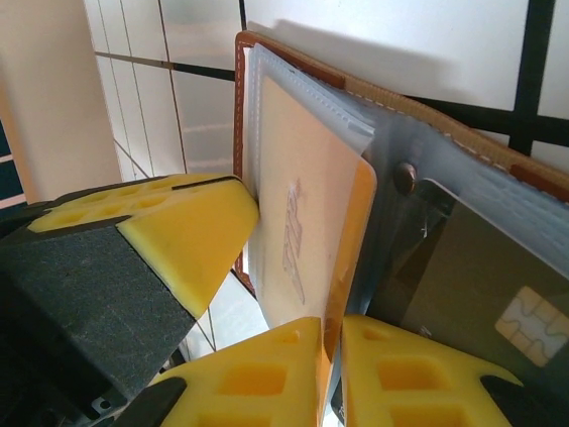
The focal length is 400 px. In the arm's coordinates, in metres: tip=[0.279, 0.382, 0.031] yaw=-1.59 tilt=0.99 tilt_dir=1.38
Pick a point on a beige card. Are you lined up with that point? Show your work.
Beige card: at (303, 215)
Going straight down, the gripper lands at: (331, 336)
Offset right in the picture ≈ -0.013 m
Offset up in the picture ≈ 0.026 m
Picture right, in the arm's axes = (cos(yaw), sin(yaw)) = (cos(-1.59), sin(-1.59)) = (-0.019, -1.000)
Picture up, in the arm's axes = (-sin(yaw), cos(yaw)) = (1.000, -0.019)
Move = offset right · picture right + offset up · picture up = -0.013 · (-0.019, -1.000) + 0.026 · (1.000, -0.019) = (0.026, 0.013) m
Target = tip + move = (0.279, 0.382) + (0.026, 0.013) = (0.305, 0.395) m
Distance to move = √(0.026² + 0.013²) = 0.029 m
Lined up (within 0.02 m)? 0.029 ≥ 0.02, so no
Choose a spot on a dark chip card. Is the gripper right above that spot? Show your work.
Dark chip card: at (504, 316)
Going straight down, the gripper lands at: (331, 336)
Offset right in the picture ≈ 0.035 m
Offset up in the picture ≈ 0.022 m
Picture right, in the arm's axes = (cos(yaw), sin(yaw)) = (cos(-1.59), sin(-1.59)) = (-0.019, -1.000)
Picture up, in the arm's axes = (-sin(yaw), cos(yaw)) = (1.000, -0.019)
Move = offset right · picture right + offset up · picture up = 0.035 · (-0.019, -1.000) + 0.022 · (1.000, -0.019) = (0.021, -0.035) m
Target = tip + move = (0.279, 0.382) + (0.021, -0.035) = (0.300, 0.347) m
Distance to move = √(0.021² + (-0.035)²) = 0.041 m
Lined up (within 0.02 m)? 0.041 ≥ 0.02, so no
